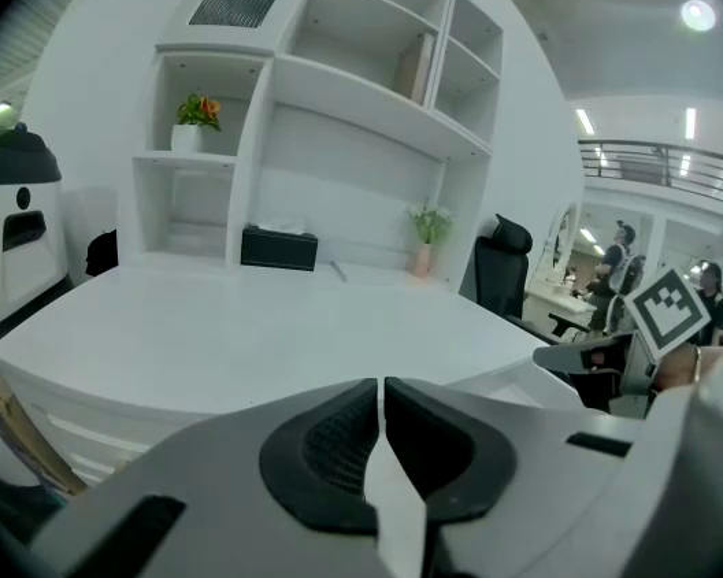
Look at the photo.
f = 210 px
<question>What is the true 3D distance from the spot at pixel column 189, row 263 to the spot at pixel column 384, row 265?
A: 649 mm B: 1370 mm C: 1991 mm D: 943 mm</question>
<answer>A: 649 mm</answer>
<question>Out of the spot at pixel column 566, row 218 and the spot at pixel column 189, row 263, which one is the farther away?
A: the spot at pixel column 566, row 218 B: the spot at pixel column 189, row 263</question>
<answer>A: the spot at pixel column 566, row 218</answer>
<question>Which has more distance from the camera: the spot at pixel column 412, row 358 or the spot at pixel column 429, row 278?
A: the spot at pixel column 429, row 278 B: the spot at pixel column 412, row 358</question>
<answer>A: the spot at pixel column 429, row 278</answer>
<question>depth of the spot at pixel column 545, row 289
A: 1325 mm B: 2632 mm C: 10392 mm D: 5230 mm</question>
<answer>A: 1325 mm</answer>
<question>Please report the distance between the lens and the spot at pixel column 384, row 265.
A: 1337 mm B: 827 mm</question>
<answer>B: 827 mm</answer>
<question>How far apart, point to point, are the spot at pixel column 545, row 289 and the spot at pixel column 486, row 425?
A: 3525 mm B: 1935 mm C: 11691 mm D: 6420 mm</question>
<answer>B: 1935 mm</answer>
